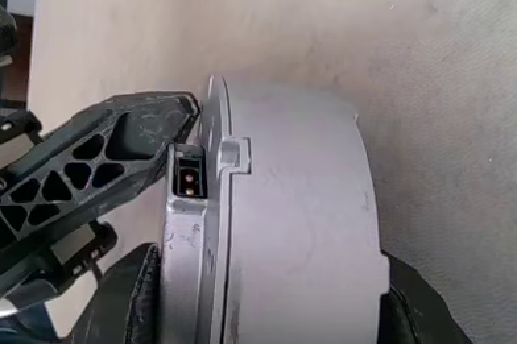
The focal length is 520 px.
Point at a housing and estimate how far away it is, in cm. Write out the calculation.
Pixel: (304, 172)
Edges: (162, 286), (380, 298)
Apparent size = √((380 − 162)² + (298 − 286)²) = 218 px
Physical size ≈ 3.4 cm
Depth = focal length × physical size ÷ apparent size = 520 × 3.4 ÷ 218 = 8.1 cm
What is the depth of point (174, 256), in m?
0.085
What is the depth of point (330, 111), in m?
0.096
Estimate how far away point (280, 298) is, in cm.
7.5
